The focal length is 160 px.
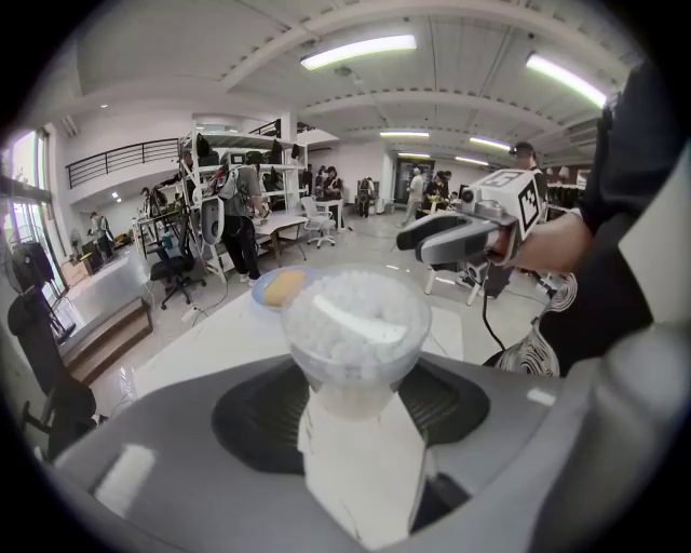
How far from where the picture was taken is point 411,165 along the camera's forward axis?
18.155 ft

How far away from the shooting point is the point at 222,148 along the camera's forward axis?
159.4 cm

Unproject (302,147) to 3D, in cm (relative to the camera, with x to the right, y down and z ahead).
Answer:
(-87.7, -242.8, 257.0)

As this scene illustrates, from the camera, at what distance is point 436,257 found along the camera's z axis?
0.14m

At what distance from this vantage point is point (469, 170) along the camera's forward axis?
15.963ft

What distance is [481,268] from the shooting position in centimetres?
18.6

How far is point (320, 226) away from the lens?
277.9 centimetres

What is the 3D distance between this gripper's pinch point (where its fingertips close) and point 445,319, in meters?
0.45

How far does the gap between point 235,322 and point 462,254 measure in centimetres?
55.3

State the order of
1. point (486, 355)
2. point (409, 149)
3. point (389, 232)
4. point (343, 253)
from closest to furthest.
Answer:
point (486, 355) < point (343, 253) < point (389, 232) < point (409, 149)

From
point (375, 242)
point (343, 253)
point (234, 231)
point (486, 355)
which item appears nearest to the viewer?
point (486, 355)

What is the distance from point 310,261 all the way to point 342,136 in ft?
14.51

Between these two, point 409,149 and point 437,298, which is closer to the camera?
point 437,298

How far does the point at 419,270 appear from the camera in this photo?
2.31 m

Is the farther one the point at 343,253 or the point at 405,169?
the point at 405,169

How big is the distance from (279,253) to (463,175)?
7.21m

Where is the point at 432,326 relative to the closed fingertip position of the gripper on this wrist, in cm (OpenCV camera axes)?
(23.2, 9.7, 31.5)

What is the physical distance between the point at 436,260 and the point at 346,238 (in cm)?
339.8

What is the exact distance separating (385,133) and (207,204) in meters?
4.23

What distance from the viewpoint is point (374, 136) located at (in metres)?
4.28

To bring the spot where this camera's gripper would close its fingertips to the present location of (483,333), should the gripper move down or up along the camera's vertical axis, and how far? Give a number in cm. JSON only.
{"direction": "down", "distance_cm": 52.2}

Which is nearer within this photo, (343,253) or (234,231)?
(234,231)

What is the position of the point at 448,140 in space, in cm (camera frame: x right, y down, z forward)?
(315.8, -424.4, 378.4)

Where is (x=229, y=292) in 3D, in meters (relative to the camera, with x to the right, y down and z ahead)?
(-1.455, 0.215, 1.715)

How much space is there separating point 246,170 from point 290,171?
2072mm

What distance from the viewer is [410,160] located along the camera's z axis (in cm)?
544.1

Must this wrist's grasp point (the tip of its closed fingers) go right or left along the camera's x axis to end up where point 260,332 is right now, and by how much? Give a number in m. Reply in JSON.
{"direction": "left", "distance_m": 0.249}
